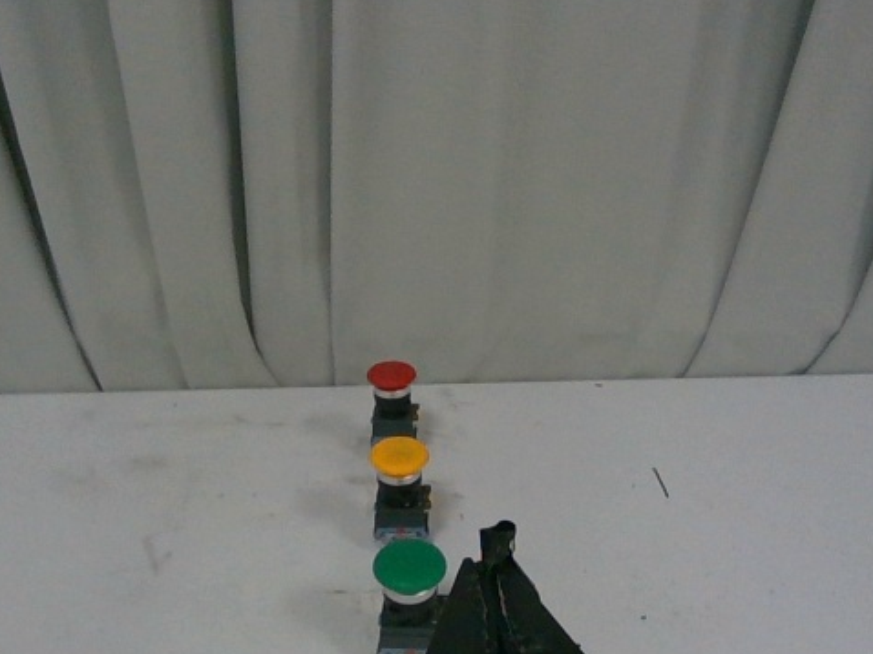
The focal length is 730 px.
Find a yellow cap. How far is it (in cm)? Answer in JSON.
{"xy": [399, 455], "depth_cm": 46.3}
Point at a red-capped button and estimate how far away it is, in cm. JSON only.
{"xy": [389, 373], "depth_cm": 56.1}
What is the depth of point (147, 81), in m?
0.52
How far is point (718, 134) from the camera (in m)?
0.55
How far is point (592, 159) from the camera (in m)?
0.56
